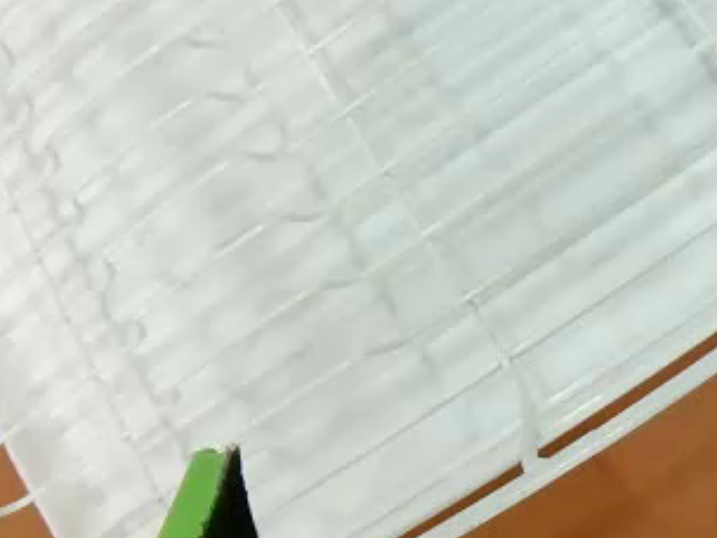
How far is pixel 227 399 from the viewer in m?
0.312

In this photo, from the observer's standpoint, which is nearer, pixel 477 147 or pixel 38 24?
pixel 477 147

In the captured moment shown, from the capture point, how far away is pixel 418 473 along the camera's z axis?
0.957 feet

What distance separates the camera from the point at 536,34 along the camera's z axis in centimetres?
29.0

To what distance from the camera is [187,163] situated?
0.322m

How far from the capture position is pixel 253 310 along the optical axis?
0.312m

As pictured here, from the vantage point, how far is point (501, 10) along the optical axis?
11.57 inches

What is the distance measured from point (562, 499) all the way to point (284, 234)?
0.136 m

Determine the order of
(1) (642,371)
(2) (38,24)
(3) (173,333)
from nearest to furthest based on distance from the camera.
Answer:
(1) (642,371) → (3) (173,333) → (2) (38,24)

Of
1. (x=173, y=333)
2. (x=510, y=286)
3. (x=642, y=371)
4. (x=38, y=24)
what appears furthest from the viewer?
(x=38, y=24)

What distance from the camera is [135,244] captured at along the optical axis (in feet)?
1.070

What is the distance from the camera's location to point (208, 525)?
0.445ft

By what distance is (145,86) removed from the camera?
330 millimetres

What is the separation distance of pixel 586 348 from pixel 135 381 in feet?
0.556

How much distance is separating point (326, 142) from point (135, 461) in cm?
14.3

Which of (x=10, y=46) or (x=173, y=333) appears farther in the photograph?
(x=10, y=46)

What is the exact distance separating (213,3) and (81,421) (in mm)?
173

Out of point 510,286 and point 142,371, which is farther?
point 142,371

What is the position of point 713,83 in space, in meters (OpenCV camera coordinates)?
(0.122, -0.064, 0.273)

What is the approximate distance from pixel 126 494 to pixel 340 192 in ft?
0.475

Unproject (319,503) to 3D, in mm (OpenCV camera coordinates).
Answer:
(-15, 84, 301)

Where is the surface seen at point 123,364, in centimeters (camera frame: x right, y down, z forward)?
(-9.2, 3.7, 32.5)
